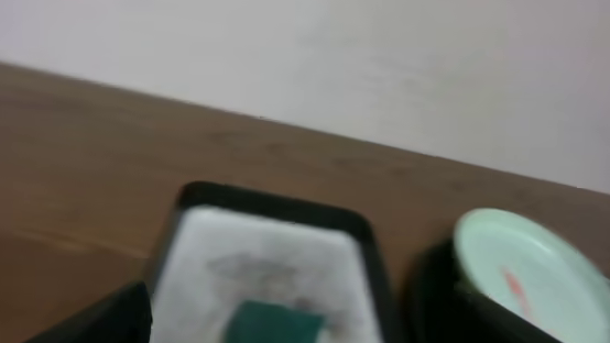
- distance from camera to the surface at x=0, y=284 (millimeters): 243
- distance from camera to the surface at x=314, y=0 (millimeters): 519
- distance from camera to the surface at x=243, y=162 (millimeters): 473
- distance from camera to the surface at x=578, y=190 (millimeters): 754
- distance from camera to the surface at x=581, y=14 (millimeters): 572
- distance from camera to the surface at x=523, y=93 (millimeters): 632
